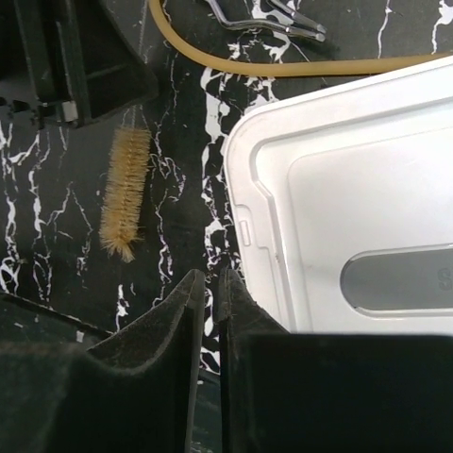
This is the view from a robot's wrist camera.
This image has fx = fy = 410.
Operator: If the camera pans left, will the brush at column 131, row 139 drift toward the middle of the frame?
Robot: yes
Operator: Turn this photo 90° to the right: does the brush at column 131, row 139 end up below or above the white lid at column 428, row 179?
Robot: above
